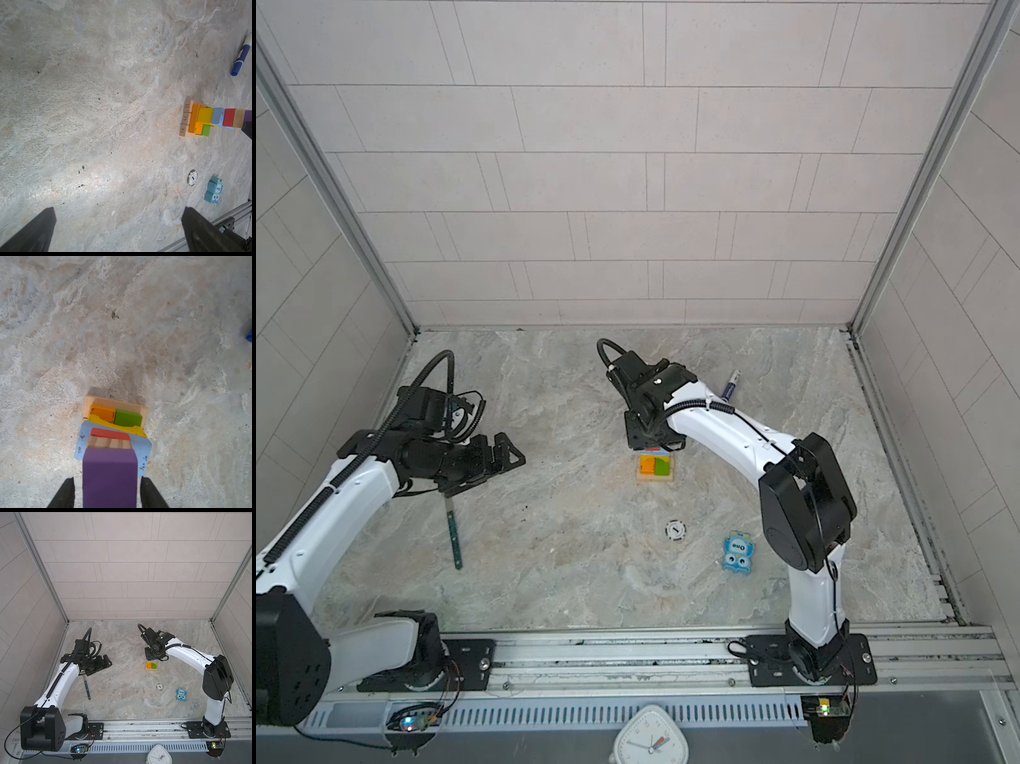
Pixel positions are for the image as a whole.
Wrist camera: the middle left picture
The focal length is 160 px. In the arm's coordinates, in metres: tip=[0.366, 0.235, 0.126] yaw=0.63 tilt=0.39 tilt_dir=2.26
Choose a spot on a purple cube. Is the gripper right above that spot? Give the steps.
Purple cube: pixel (110, 489)
Where the gripper would land: (104, 487)
Error right in the image ≈ 0.003 m
Error up in the image ≈ 0.005 m
Image right, in the arm's axes = (cos(yaw), sin(yaw)) = (cos(0.63), sin(0.63)) = (0.808, 0.589)
Image up, in the arm's axes = (-sin(yaw), cos(yaw)) = (-0.589, 0.808)
Move = error right * image right + error up * image up = 0.003 * (0.808, 0.589) + 0.005 * (-0.589, 0.808) = (-0.001, 0.006) m
Goal = tip + move = (0.366, 0.235) + (-0.001, 0.006) = (0.365, 0.241) m
Length of the move = sqrt((-0.001)^2 + 0.006^2) = 0.006 m
Lined up (within 0.02 m)? 0.006 < 0.02, so yes
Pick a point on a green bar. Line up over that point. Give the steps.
Green bar: pixel (128, 417)
Where the gripper would land: (104, 487)
Error right in the image ≈ 0.023 m
Error up in the image ≈ 0.024 m
Image right, in the arm's axes = (cos(yaw), sin(yaw)) = (cos(0.63), sin(0.63)) = (0.808, 0.589)
Image up, in the arm's axes = (-sin(yaw), cos(yaw)) = (-0.589, 0.808)
Move = error right * image right + error up * image up = 0.023 * (0.808, 0.589) + 0.024 * (-0.589, 0.808) = (0.004, 0.033) m
Goal = tip + move = (0.366, 0.235) + (0.004, 0.033) = (0.370, 0.268) m
Length of the move = sqrt(0.004^2 + 0.033^2) = 0.033 m
Lined up already (within 0.02 m)? 0.033 >= 0.02, so no
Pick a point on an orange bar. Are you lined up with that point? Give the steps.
Orange bar: pixel (102, 413)
Where the gripper would land: (104, 487)
Error right in the image ≈ -0.005 m
Error up in the image ≈ 0.029 m
Image right, in the arm's axes = (cos(yaw), sin(yaw)) = (cos(0.63), sin(0.63)) = (0.808, 0.589)
Image up, in the arm's axes = (-sin(yaw), cos(yaw)) = (-0.589, 0.808)
Move = error right * image right + error up * image up = -0.005 * (0.808, 0.589) + 0.029 * (-0.589, 0.808) = (-0.021, 0.020) m
Goal = tip + move = (0.366, 0.235) + (-0.021, 0.020) = (0.345, 0.255) m
Length of the move = sqrt((-0.021)^2 + 0.020^2) = 0.029 m
Lined up (within 0.02 m)? 0.029 >= 0.02, so no
